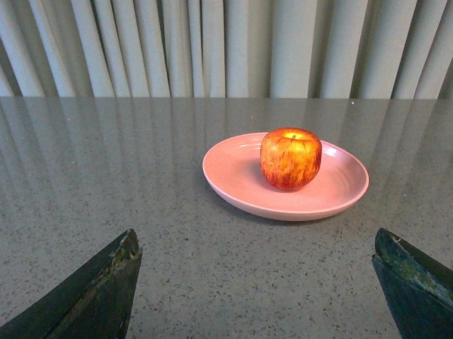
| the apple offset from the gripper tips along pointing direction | 7.2 inches |
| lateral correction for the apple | Right |
